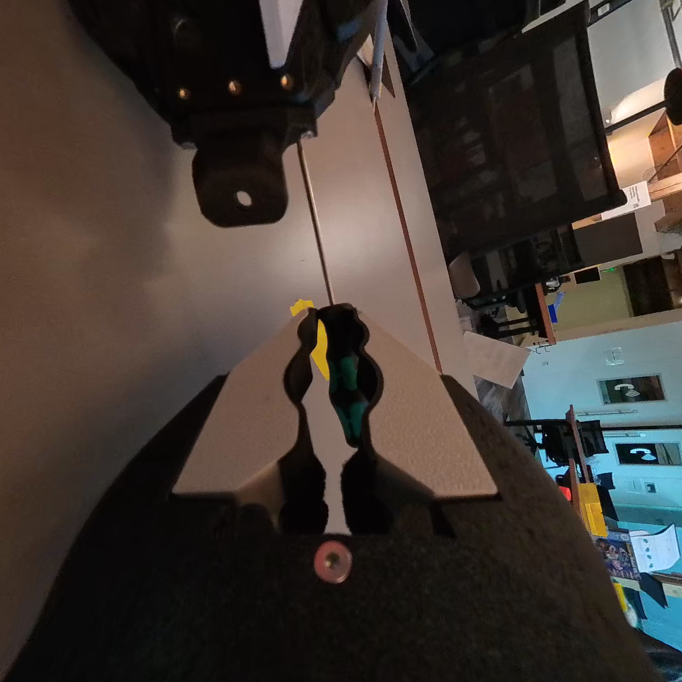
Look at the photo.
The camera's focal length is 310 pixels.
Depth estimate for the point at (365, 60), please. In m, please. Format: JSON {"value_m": 0.415}
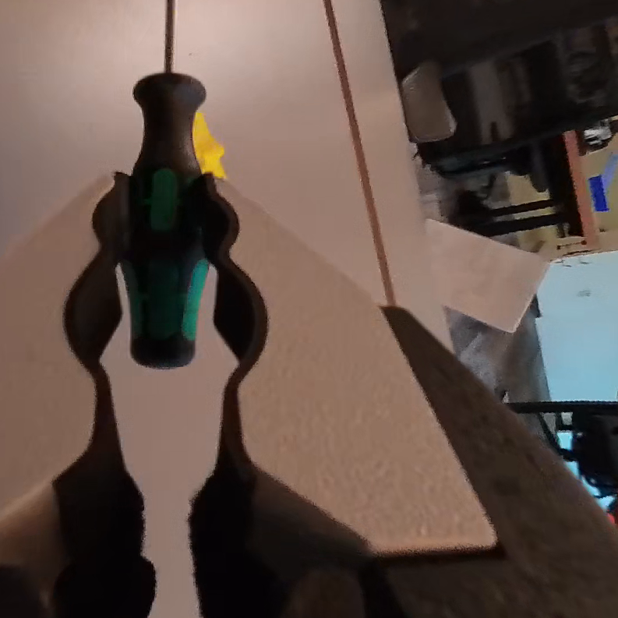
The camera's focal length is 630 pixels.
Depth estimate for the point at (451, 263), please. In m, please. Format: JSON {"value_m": 2.470}
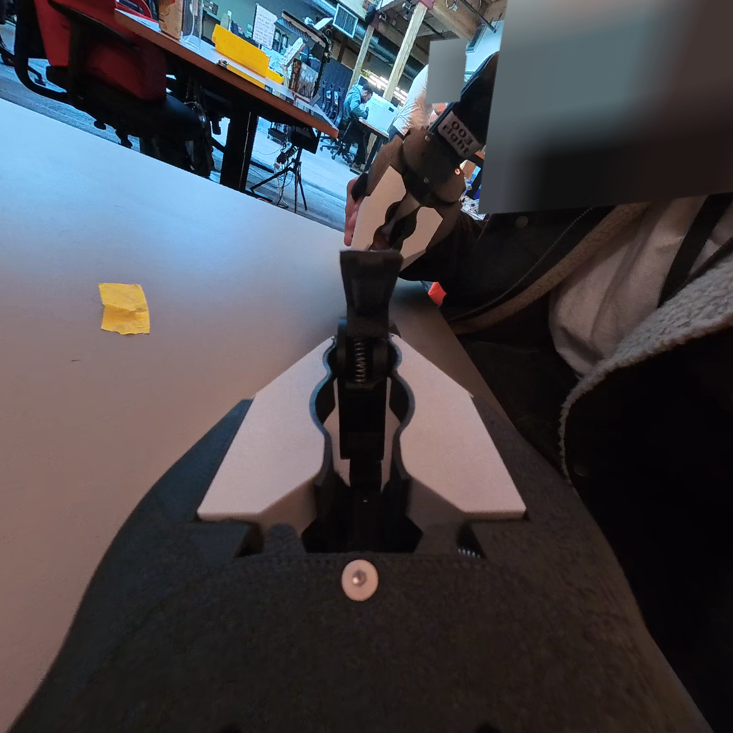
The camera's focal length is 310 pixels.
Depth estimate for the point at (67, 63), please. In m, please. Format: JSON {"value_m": 1.151}
